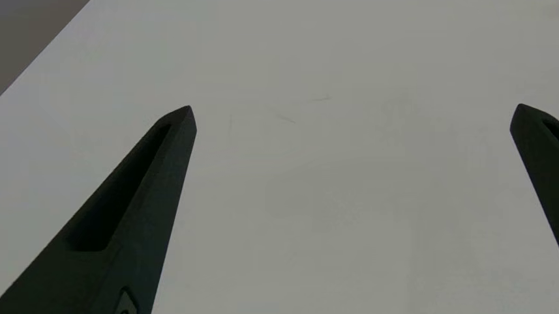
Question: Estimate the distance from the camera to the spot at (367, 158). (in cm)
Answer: 27.7 centimetres.

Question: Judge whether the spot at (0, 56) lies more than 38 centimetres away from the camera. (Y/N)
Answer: Y.

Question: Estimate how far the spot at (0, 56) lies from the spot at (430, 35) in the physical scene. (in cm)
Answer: 67.2 centimetres.

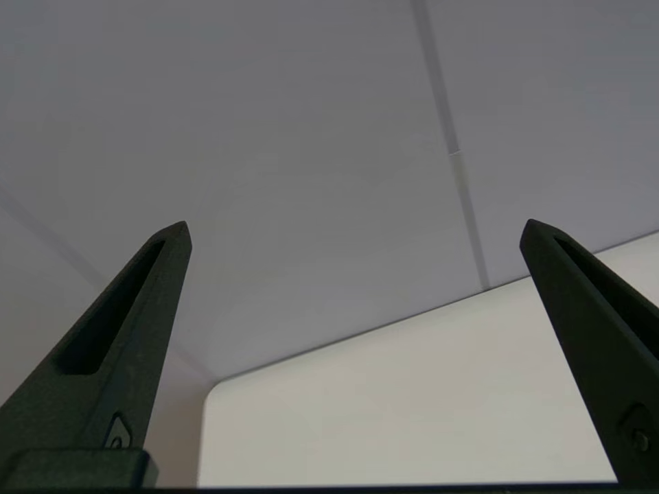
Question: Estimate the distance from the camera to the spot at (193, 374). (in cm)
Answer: 63.1 centimetres.

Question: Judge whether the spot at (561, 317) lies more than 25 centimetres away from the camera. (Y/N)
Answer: N.

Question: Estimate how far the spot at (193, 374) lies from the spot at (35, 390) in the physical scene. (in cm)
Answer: 60.3 centimetres.

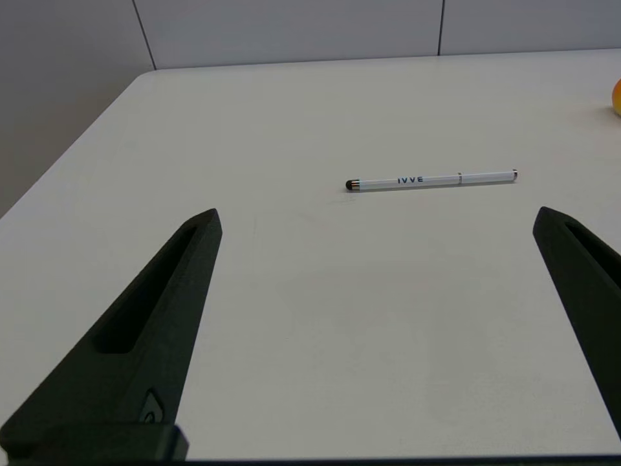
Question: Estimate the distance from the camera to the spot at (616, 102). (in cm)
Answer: 39.7 centimetres.

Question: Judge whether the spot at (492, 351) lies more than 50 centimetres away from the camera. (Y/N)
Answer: N.

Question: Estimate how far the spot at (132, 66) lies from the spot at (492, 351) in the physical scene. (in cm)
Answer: 60.9 centimetres.

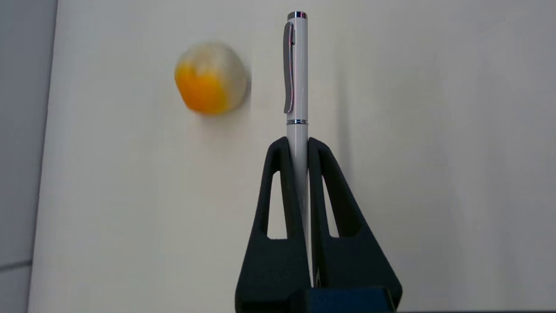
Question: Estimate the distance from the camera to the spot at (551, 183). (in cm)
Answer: 20.2 centimetres.

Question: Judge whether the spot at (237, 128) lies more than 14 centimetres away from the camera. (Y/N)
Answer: Y.

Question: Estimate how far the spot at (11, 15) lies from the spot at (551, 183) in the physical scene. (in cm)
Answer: 51.4 centimetres.

